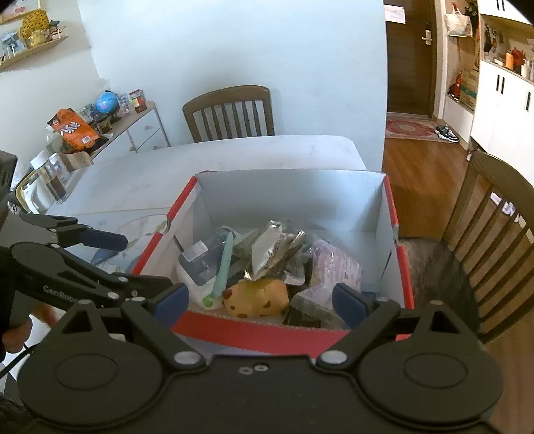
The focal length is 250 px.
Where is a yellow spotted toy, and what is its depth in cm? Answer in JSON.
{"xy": [257, 296], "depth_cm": 27.2}
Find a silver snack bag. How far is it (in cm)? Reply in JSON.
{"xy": [270, 250], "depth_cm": 28.6}
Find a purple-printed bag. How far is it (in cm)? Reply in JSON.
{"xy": [337, 267], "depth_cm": 25.5}
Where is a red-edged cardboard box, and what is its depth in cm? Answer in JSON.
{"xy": [388, 213], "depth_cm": 25.9}
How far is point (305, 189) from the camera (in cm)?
34.1
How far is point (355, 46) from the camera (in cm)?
88.8
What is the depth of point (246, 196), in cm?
37.3
